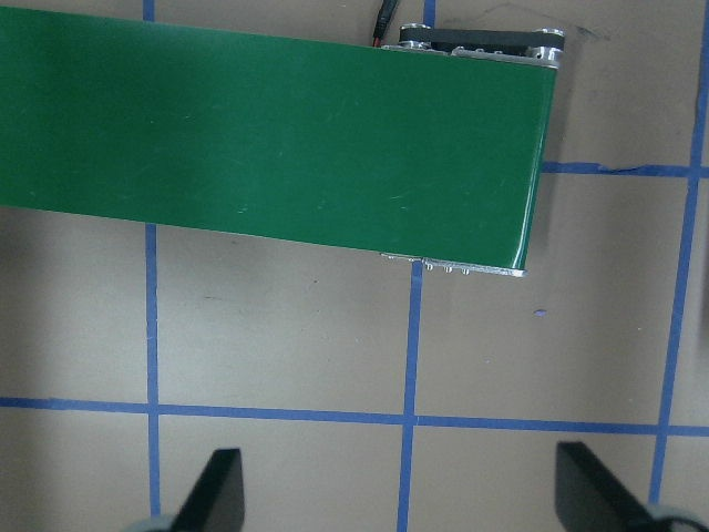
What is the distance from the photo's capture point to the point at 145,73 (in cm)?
38.6

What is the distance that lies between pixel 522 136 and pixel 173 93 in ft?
0.870

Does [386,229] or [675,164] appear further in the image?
[675,164]

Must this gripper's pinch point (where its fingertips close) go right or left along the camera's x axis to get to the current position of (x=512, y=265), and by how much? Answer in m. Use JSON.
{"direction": "right", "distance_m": 0.106}

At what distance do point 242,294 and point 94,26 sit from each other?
245mm

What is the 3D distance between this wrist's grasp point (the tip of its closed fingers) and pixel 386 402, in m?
0.337

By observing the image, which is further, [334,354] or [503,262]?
[334,354]

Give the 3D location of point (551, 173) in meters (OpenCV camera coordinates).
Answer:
(0.170, -0.080, 0.457)

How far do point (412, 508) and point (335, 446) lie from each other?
0.325ft

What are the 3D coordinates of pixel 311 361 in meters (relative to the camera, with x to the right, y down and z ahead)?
(-0.047, 0.094, 0.485)

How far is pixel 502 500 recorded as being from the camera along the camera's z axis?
49.9cm

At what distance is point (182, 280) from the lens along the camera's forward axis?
0.477 meters

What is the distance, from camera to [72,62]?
38.5 cm

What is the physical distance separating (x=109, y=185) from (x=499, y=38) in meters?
0.317

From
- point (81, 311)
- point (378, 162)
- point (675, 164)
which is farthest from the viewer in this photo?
point (81, 311)

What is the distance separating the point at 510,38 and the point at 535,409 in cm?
32.9

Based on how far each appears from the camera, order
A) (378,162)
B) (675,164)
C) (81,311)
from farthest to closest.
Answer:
(81,311) > (675,164) > (378,162)

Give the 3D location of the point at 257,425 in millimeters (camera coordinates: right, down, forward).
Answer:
(-100, 157, 494)

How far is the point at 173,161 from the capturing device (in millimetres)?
392

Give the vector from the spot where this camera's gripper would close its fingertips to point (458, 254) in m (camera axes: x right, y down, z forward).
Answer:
(0.064, -0.066, 0.235)

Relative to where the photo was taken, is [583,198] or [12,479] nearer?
[583,198]

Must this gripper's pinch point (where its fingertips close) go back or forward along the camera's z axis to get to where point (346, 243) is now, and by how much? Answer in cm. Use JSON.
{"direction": "forward", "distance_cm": 23.6}

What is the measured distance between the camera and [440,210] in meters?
0.392

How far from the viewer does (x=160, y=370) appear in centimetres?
48.9

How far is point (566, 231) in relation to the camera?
1.521 feet

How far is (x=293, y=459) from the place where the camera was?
498 millimetres

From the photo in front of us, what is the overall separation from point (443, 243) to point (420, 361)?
0.140 m
